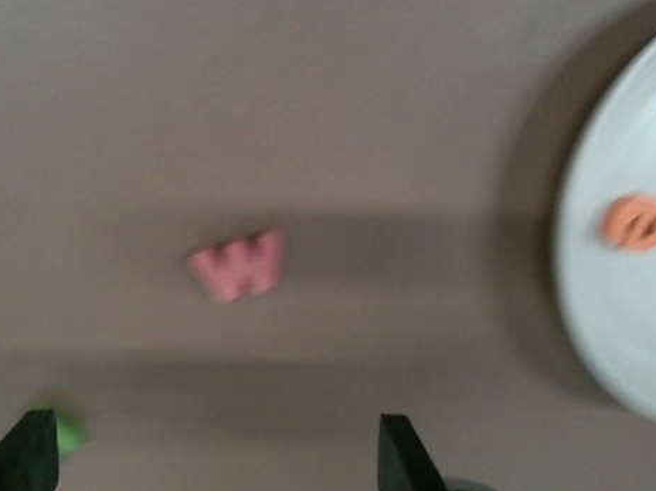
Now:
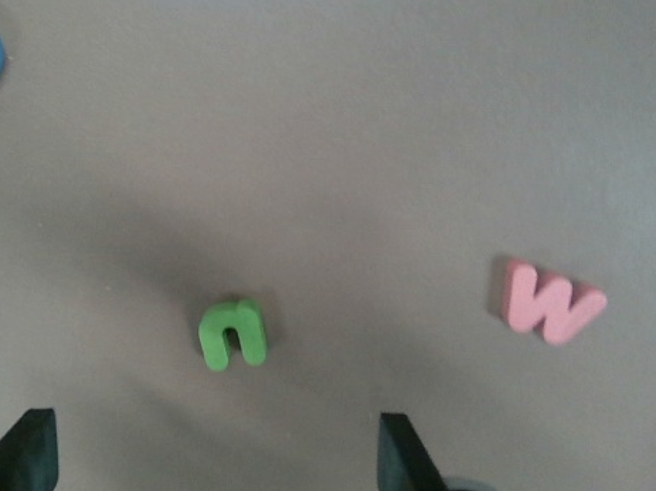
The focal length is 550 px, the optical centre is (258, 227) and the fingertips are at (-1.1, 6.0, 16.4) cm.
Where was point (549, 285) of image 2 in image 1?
[229, 251]
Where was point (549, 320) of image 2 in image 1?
[251, 277]
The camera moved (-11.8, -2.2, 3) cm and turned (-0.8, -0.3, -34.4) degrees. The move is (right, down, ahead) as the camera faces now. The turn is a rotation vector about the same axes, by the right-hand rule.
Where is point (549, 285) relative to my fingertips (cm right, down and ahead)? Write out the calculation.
Match in image 1: (229, 251)
Lens distortion: small
Corrected for the turn = (229, 251) rotated by (0.8, 0.3, 34.4) degrees = (225, 224)
Disparity in x = 225 - 549 = -324 px
Pixels from centre = 225 - 258 = -33 px
Depth = (focal length * move right - pixels from centre * move ahead) / disparity = (550 * (-11.8) - (-33) * 3) / (-324) = (-6490 - (-99)) / (-324) = -6391 / (-324) = 19.7 cm
Right of the camera = (x - centre x) * depth / focal length = (549 - 258) * 19.7 / 550 = 10.4 cm
Down from the camera = (y - centre y) * depth / focal length = (285 - 227) * 19.7 / 550 = 2.1 cm
From the fingertips = (right, down, depth) - fingertips = (10.4, 2.1, 19.7) - (-1.1, 6.0, 16.4) = (11.5, -3.9, 3.3) cm
Would the fingertips close on that exact spot? no
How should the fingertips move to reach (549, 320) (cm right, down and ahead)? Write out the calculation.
Match in image 1: (251, 277)
Lens distortion: small
Corrected for the turn = (251, 277) rotated by (0.8, 0.3, 34.4) degrees = (229, 258)
Disparity in x = 229 - 549 = -320 px
Pixels from centre = 229 - 258 = -29 px
Depth = (focal length * move right - pixels from centre * move ahead) / disparity = (550 * (-11.8) - (-29) * 3) / (-320) = (-6490 - (-87)) / (-320) = -6403 / (-320) = 20.0 cm
Right of the camera = (x - centre x) * depth / focal length = (549 - 258) * 20.0 / 550 = 10.6 cm
Down from the camera = (y - centre y) * depth / focal length = (320 - 227) * 20.0 / 550 = 3.4 cm
From the fingertips = (right, down, depth) - fingertips = (10.6, 3.4, 20.0) - (-1.1, 6.0, 16.4) = (11.7, -2.6, 3.6) cm
Would the fingertips close on that exact spot? no
